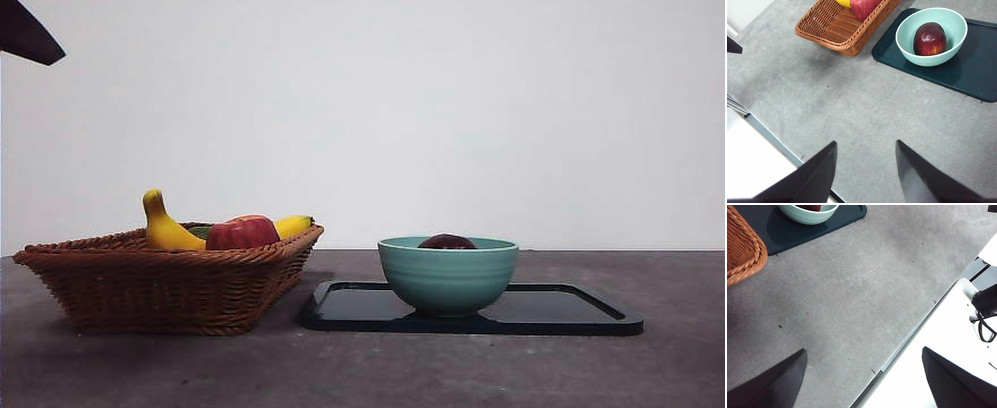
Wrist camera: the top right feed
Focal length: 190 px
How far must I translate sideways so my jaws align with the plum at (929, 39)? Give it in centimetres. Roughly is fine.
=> Right by 11 cm.
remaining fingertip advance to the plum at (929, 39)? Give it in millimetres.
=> 240 mm.
